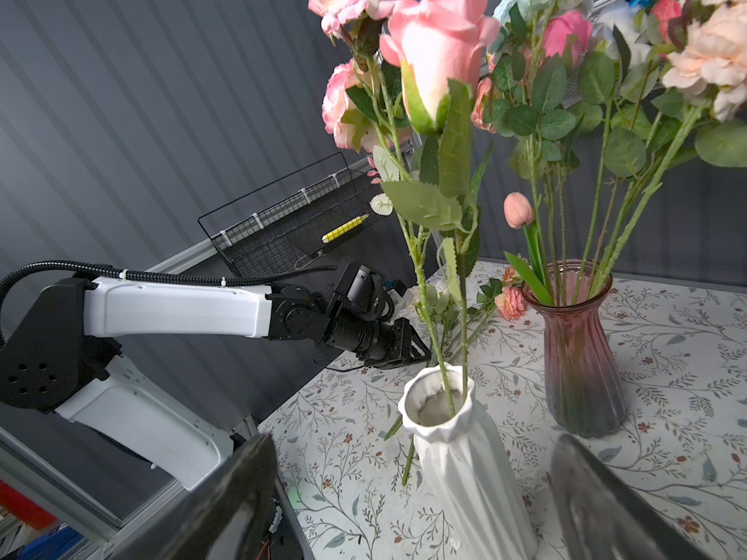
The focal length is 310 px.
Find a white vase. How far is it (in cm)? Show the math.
Position in the image: (468, 475)
Opposite edges: (428, 483), (505, 453)
Size in the image = √((505 - 428)² + (483 - 453)²) = 83 px
Physical size ≈ 7.4 cm
Distance = focal length · physical size / size in the image = 310 · 7.4 / 83 = 27.6 cm
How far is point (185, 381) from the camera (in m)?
0.68
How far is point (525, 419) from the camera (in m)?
0.49
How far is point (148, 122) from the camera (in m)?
0.60
